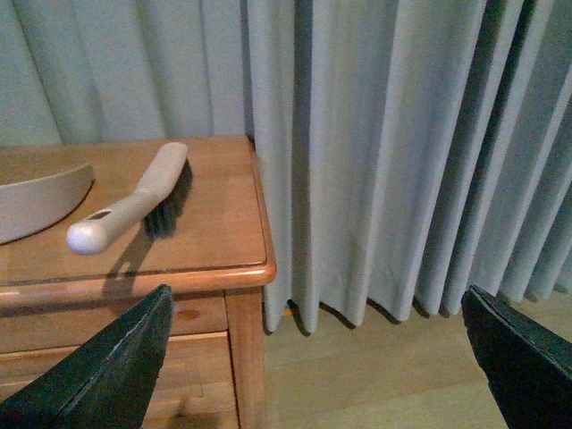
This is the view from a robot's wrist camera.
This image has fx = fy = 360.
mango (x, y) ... no mango in view
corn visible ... no
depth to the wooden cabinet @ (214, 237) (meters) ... 0.39
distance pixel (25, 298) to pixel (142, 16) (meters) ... 0.47
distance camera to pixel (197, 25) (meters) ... 0.58
